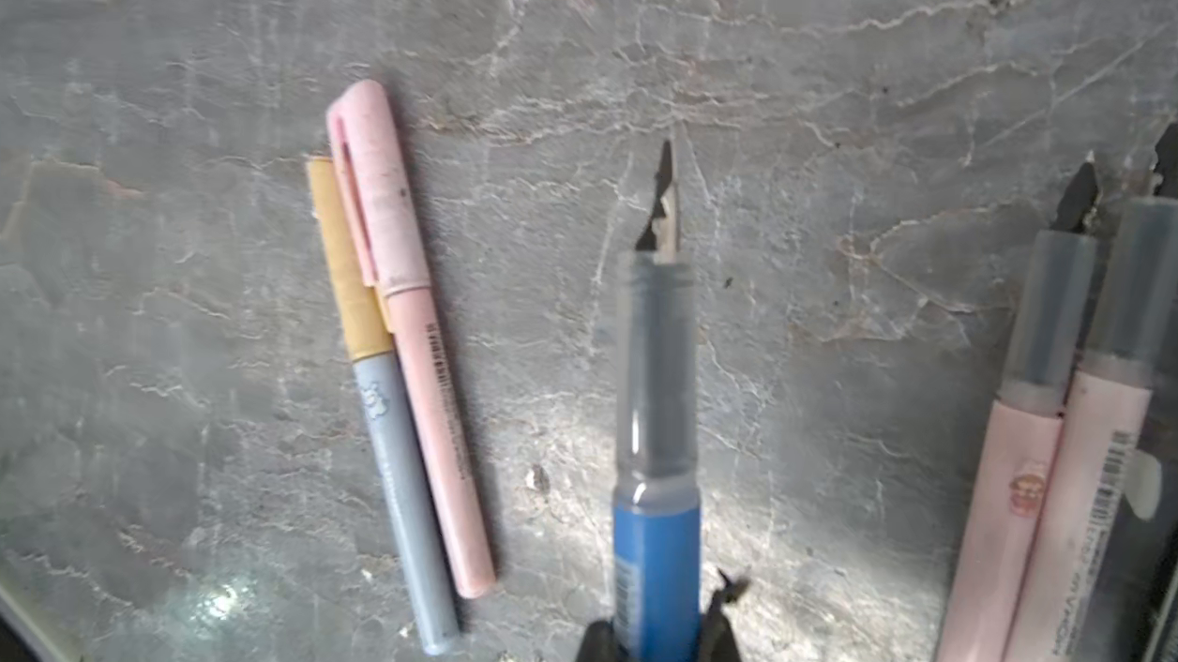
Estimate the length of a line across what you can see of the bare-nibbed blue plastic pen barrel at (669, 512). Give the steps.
Real size: about 1.2 cm
Edge pixels: (612, 512), (701, 512)
Size in pixels = 701 - 612 = 89 px
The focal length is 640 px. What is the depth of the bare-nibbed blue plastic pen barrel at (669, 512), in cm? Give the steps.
Depth = focal length * real size / size in pixels = 640 * 1.2 / 89 = 8.6 cm
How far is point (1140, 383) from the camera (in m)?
0.11
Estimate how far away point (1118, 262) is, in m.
0.11
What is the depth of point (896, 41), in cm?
13.6
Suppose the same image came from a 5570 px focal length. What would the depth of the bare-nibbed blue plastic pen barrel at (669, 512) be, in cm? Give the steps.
Depth = focal length * real size / size in pixels = 5570 * 1.2 / 89 = 75.1 cm
